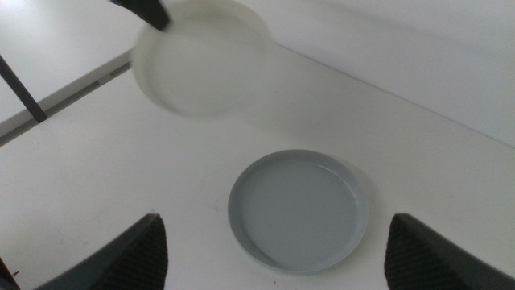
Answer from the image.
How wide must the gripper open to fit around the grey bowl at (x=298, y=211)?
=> 180 millimetres
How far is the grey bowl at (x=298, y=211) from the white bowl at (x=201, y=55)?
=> 246 millimetres
